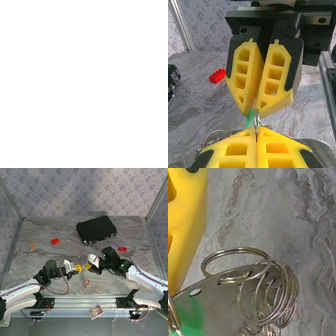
Prompt: how far is the spot at (316, 181) from the spot at (331, 191) in real life
Response: 22 millimetres

Prompt: The spot at (191, 245) and the spot at (218, 216): which one is nearer to the camera?
Response: the spot at (191, 245)

Prompt: Could you work out the distance between the spot at (282, 257) and the spot at (333, 191)?
Response: 112 millimetres

Prompt: What's the distance from my viewpoint to the spot at (331, 191)?
Response: 383 millimetres

